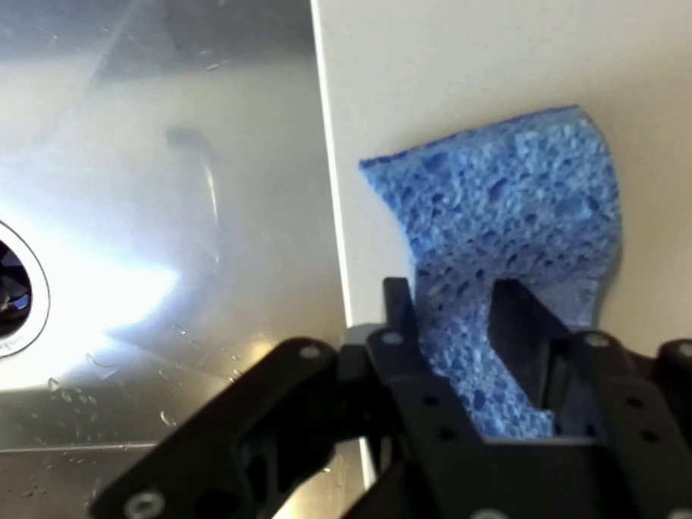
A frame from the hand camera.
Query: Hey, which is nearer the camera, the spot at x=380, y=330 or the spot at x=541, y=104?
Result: Between the spot at x=380, y=330 and the spot at x=541, y=104, the one more in the foreground is the spot at x=380, y=330.
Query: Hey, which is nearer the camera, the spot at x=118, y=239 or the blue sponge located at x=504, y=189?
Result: Between the spot at x=118, y=239 and the blue sponge located at x=504, y=189, the one more in the foreground is the blue sponge located at x=504, y=189.
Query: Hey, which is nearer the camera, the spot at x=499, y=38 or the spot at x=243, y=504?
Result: Between the spot at x=499, y=38 and the spot at x=243, y=504, the one more in the foreground is the spot at x=243, y=504.
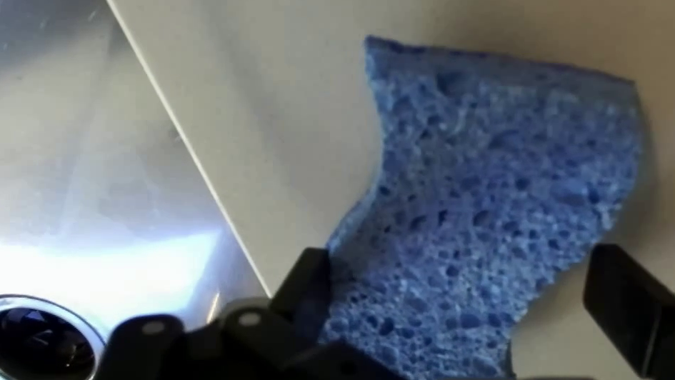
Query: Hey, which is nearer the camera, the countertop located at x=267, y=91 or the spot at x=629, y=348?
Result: Between the countertop located at x=267, y=91 and the spot at x=629, y=348, the one more in the foreground is the spot at x=629, y=348.
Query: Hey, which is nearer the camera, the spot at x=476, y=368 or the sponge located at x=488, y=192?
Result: Between the spot at x=476, y=368 and the sponge located at x=488, y=192, the one more in the foreground is the sponge located at x=488, y=192.
